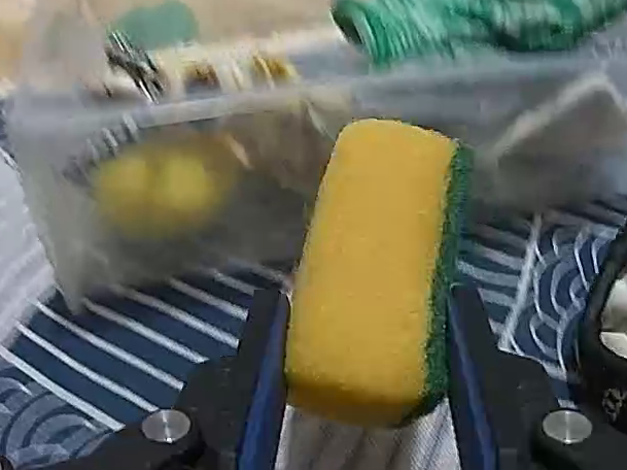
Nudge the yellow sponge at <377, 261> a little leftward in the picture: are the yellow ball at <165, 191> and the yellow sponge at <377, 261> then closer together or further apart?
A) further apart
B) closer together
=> B) closer together
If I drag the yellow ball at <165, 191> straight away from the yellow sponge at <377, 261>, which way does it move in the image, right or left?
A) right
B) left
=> B) left
